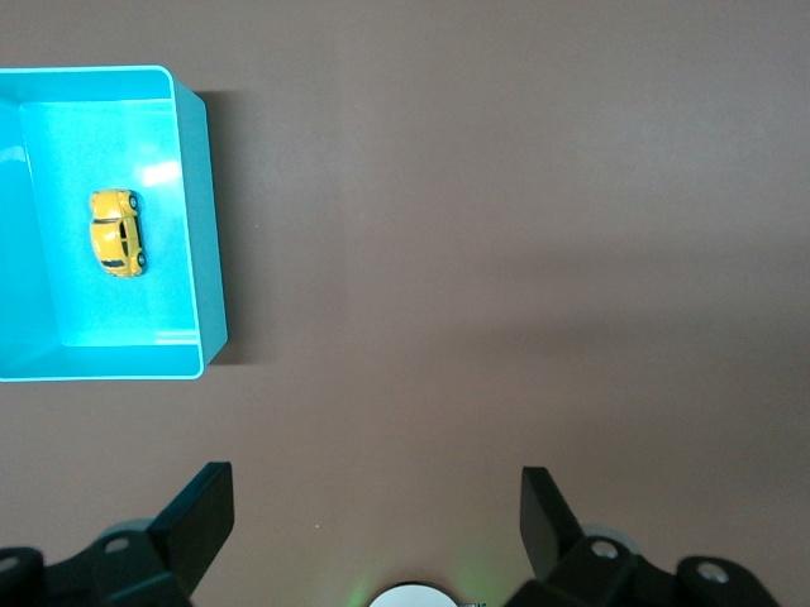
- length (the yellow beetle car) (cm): 10.1
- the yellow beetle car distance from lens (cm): 56.8
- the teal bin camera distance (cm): 57.6
